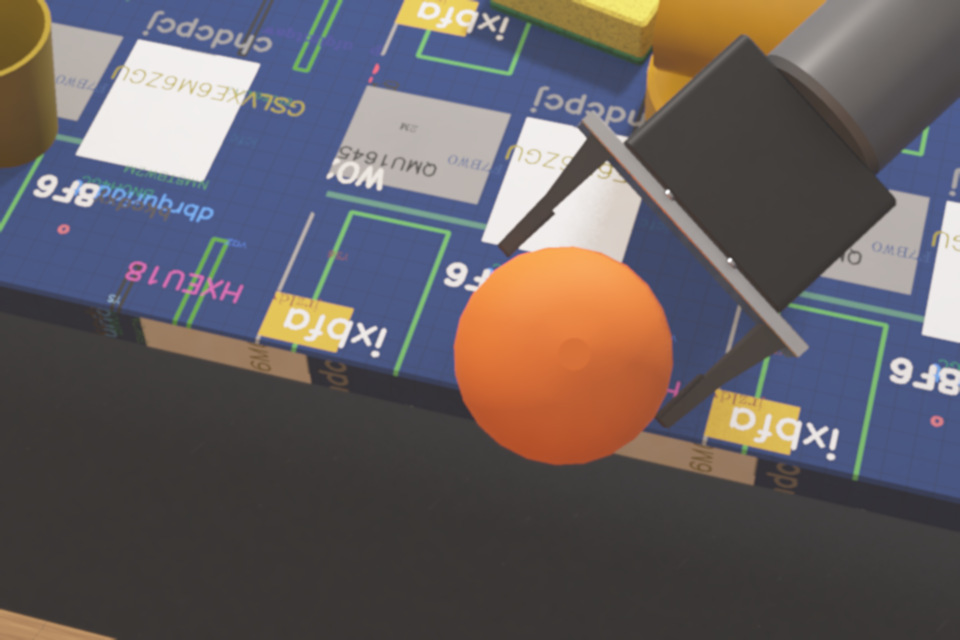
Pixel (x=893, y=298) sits 1.043 m from the camera.
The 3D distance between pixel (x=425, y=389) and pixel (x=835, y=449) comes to 0.214 m.
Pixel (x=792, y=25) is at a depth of 1.003 m.
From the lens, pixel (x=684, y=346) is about 1.026 m away.
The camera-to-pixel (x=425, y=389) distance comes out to 1.023 m.
